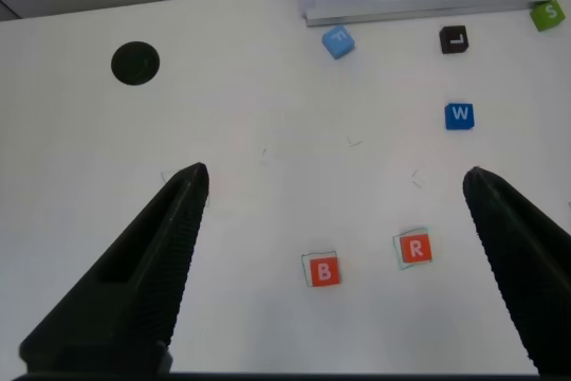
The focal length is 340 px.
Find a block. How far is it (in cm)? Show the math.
Pixel: (337, 40)
Endpoints: (330, 31), (346, 53)
Apparent span = √((346 − 330)² + (53 − 31)²) = 27 px
Real span ≈ 3.4 cm
Depth = focal length × real span ÷ apparent span = 340 × 3.4 ÷ 27 = 42.8 cm
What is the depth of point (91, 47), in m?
0.42
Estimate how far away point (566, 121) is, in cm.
43.9
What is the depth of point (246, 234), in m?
0.39
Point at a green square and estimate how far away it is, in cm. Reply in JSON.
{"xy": [551, 16], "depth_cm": 44.3}
